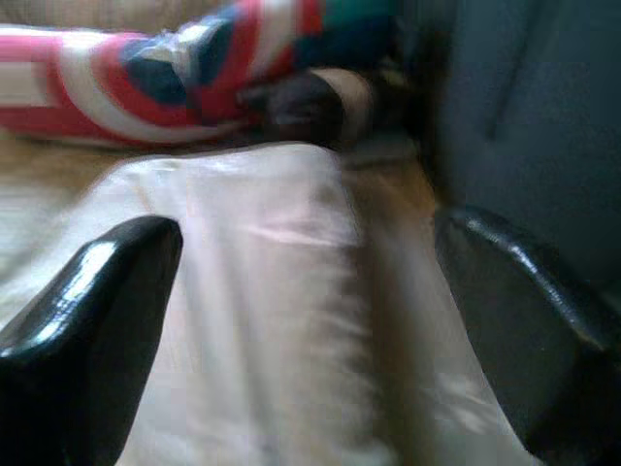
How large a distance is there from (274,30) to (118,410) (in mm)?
715

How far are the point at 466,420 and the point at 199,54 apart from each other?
0.675 m

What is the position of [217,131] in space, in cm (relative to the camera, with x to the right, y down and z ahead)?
(-18.1, -19.0, 77.2)

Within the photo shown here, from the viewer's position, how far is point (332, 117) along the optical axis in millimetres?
666

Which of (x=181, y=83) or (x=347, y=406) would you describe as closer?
(x=347, y=406)

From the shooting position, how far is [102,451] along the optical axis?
6.6 centimetres

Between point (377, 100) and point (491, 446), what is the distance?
1.894ft

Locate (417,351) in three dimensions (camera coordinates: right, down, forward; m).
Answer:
(0.128, 0.147, 0.471)

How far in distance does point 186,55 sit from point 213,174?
287 mm

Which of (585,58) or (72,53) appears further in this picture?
(72,53)

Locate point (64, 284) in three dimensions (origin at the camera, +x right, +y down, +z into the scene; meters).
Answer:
(-0.040, 0.009, 0.064)

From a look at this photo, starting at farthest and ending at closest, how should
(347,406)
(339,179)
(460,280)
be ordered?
(339,179), (347,406), (460,280)

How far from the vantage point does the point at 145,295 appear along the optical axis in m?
0.079

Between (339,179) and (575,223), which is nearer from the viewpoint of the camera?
(575,223)

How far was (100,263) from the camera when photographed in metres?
0.068

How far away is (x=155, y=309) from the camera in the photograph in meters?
0.086

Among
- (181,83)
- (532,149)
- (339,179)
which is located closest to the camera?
(532,149)

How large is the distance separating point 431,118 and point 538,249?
0.735 m

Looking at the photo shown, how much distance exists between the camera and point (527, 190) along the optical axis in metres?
0.408

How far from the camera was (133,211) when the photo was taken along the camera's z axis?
0.482 meters

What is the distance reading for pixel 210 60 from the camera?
688 mm

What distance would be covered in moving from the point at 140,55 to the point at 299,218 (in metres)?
0.469

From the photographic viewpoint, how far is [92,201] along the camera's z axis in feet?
1.728
